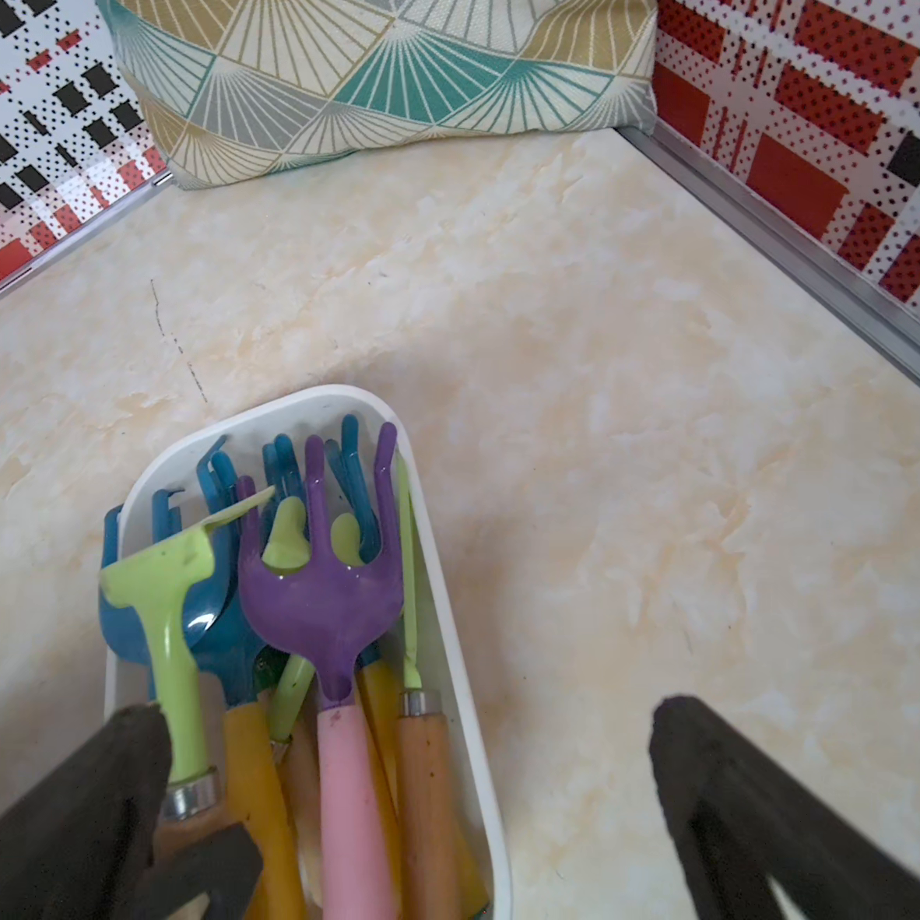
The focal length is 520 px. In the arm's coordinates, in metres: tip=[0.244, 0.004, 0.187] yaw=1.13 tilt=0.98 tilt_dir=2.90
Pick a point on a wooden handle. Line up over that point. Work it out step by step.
Wooden handle: pixel (427, 808)
Where the gripper would land: (516, 742)
Error right in the picture ≈ -0.031 m
Error up in the picture ≈ -0.021 m
Picture right, in the arm's axes = (cos(yaw), sin(yaw)) = (cos(1.13), sin(1.13)) = (0.427, 0.904)
Picture up, in the arm's axes = (-sin(yaw), cos(yaw)) = (-0.904, 0.427)
Move = error right × picture right + error up × picture up = -0.031 × (0.427, 0.904) + (-0.021) × (-0.904, 0.427) = (0.006, -0.037) m
Target = tip + move = (0.244, 0.004) + (0.006, -0.037) = (0.250, -0.033) m
Length of the move = √(0.006² + (-0.037)²) = 0.037 m
Lined up to begin with (within 0.02 m)? 0.037 ≥ 0.02, so no
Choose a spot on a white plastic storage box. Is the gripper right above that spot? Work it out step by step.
White plastic storage box: pixel (308, 412)
Where the gripper would land: (516, 742)
Error right in the picture ≈ -0.090 m
Error up in the picture ≈ 0.146 m
Picture right, in the arm's axes = (cos(yaw), sin(yaw)) = (cos(1.13), sin(1.13)) = (0.427, 0.904)
Picture up, in the arm's axes = (-sin(yaw), cos(yaw)) = (-0.904, 0.427)
Move = error right × picture right + error up × picture up = -0.090 × (0.427, 0.904) + 0.146 × (-0.904, 0.427) = (-0.170, -0.019) m
Target = tip + move = (0.244, 0.004) + (-0.170, -0.019) = (0.074, -0.015) m
Length of the move = √((-0.170)² + (-0.019)²) = 0.171 m
Lined up (within 0.02 m)? 0.171 ≥ 0.02, so no
